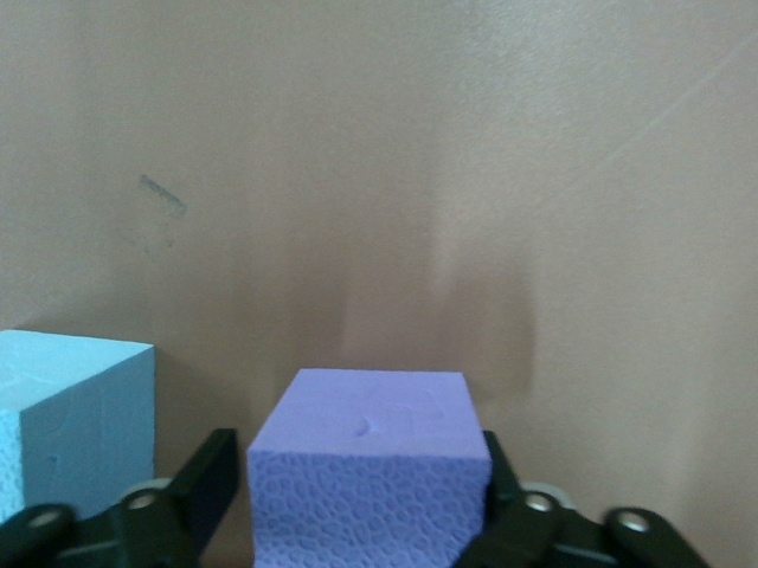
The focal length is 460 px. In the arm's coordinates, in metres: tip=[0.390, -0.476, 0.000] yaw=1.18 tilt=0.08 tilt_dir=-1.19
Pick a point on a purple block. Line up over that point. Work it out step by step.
Purple block: at (370, 460)
Going straight down, the gripper lands at: (353, 462)
Error right in the image ~ 0.011 m
Error up in the image ~ 0.026 m
Image right, in the arm's axes = (cos(yaw), sin(yaw)) = (cos(1.18), sin(1.18)) = (0.381, 0.925)
Image up, in the arm's axes = (-sin(yaw), cos(yaw)) = (-0.925, 0.381)
Move = error right * image right + error up * image up = 0.011 * (0.381, 0.925) + 0.026 * (-0.925, 0.381) = (-0.020, 0.020) m
Goal = tip + move = (0.390, -0.476) + (-0.020, 0.020) = (0.370, -0.456) m
Distance to move = sqrt((-0.020)**2 + 0.020**2) = 0.028 m
Lined up before moving (within 0.02 m)? 0.028 >= 0.02, so no
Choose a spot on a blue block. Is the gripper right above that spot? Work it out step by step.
Blue block: at (70, 415)
Going straight down, the gripper lands at: (353, 462)
Error right in the image ~ -0.078 m
Error up in the image ~ 0.030 m
Image right, in the arm's axes = (cos(yaw), sin(yaw)) = (cos(1.18), sin(1.18)) = (0.381, 0.925)
Image up, in the arm's axes = (-sin(yaw), cos(yaw)) = (-0.925, 0.381)
Move = error right * image right + error up * image up = -0.078 * (0.381, 0.925) + 0.030 * (-0.925, 0.381) = (-0.057, -0.061) m
Goal = tip + move = (0.390, -0.476) + (-0.057, -0.061) = (0.333, -0.537) m
Distance to move = sqrt((-0.057)**2 + (-0.061)**2) = 0.083 m
Lined up (within 0.02 m)? 0.083 >= 0.02, so no
